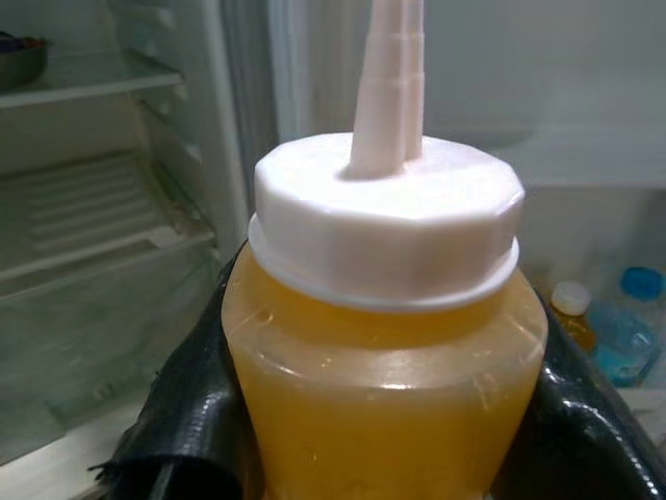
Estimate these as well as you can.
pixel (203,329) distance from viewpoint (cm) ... 6.2
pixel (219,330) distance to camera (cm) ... 6.1
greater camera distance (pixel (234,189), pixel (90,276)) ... pixel (90,276)
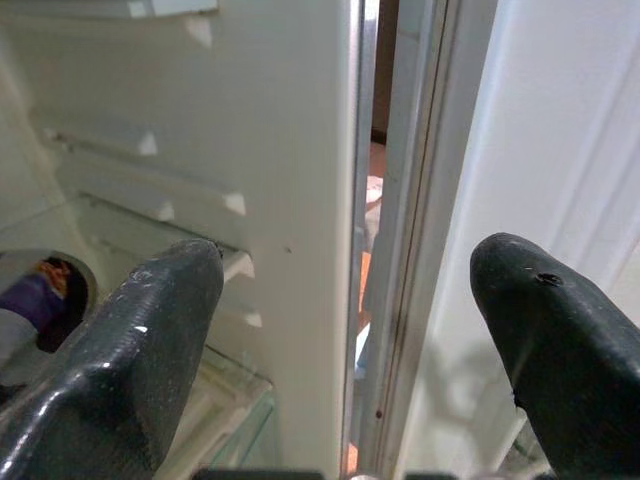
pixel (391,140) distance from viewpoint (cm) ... 22.6
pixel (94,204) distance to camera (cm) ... 41.2
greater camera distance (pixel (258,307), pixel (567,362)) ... pixel (258,307)
